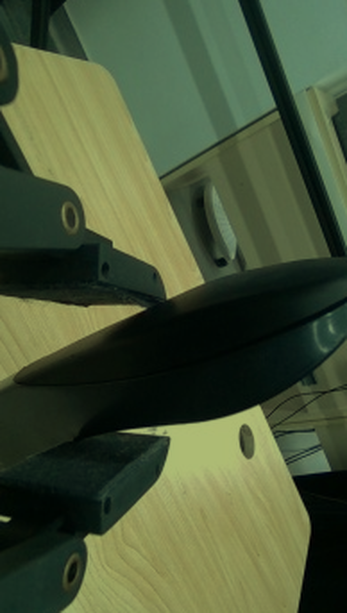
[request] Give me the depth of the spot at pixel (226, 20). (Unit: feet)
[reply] 4.0
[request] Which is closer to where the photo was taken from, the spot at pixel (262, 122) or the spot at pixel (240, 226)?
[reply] spot at pixel (262, 122)
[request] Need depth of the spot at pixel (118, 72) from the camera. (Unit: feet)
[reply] 4.6
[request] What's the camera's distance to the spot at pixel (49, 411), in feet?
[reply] 0.3
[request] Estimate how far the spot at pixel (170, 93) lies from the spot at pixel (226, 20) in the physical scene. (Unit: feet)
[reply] 0.8
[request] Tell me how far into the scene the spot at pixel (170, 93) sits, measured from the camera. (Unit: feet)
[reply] 4.4
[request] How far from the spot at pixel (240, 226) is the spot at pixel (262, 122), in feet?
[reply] 1.2
